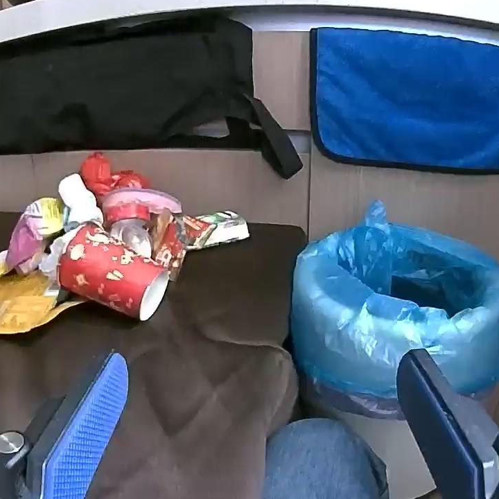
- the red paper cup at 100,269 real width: 5.4 cm
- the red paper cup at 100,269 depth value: 33.7 cm
